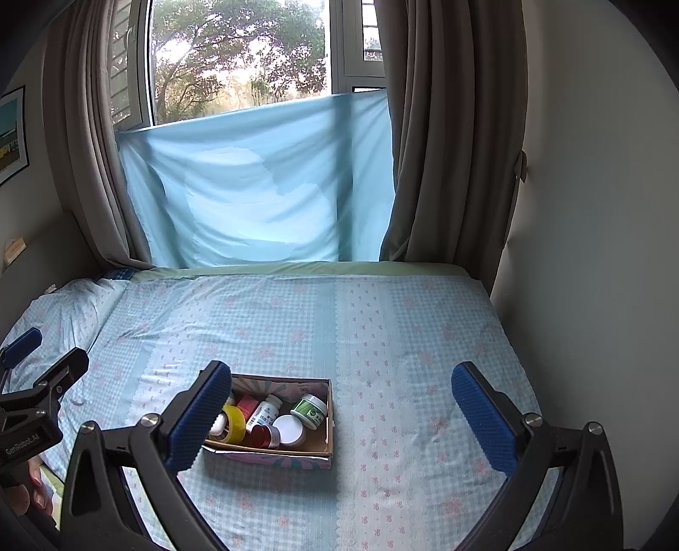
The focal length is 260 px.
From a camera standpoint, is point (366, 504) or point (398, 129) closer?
point (366, 504)

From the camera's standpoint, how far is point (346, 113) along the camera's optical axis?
822 millimetres

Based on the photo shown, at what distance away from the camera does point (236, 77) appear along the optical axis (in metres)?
0.72

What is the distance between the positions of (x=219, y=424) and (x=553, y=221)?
106.1cm

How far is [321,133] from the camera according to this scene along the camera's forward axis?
2.859ft

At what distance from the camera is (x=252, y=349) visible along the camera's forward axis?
2.273 ft

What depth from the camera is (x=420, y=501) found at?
0.38m

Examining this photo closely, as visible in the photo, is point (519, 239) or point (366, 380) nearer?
point (366, 380)

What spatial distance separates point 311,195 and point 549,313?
3.322ft

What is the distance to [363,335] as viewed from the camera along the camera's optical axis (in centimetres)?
72.4

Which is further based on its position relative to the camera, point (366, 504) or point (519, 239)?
point (519, 239)

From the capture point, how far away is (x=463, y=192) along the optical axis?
0.80 metres

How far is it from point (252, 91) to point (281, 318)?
2.954ft

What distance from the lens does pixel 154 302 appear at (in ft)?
2.76

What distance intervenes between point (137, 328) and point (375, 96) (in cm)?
123.9

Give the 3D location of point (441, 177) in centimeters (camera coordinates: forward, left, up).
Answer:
(75.2, -33.2, 37.0)

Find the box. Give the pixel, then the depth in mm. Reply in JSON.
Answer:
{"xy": [272, 456], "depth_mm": 407}

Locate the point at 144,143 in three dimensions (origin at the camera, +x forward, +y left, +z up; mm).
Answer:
(807, 911, 686)
